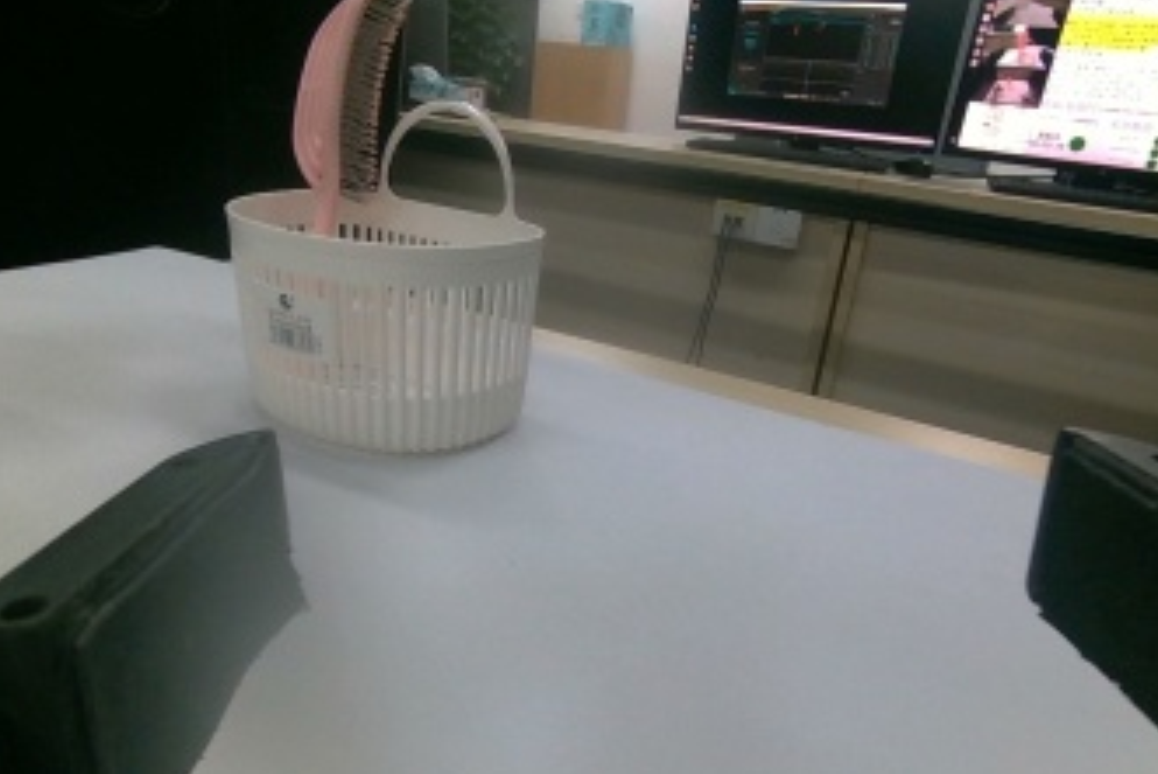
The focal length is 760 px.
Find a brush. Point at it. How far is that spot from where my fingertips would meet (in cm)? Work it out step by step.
Where the fingertips would meet: pixel (650, 446), depth ≈ 11.2 cm
Brush: pixel (337, 113), depth ≈ 38.6 cm
Forward = object depth - fingertip depth = 38.6 - 11.2 = 27.4 cm
Right of the fingertips ≈ -13.7 cm
Down from the fingertips ≈ -15.3 cm
Distance = sqrt(forward^2 + right^2 + down^2) = sqrt(27.4^2 + (-13.7)^2 + (-15.3)^2) = 34.2 cm
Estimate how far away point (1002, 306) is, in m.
1.360
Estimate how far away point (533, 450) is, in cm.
37.9
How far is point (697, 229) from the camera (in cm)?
155.5
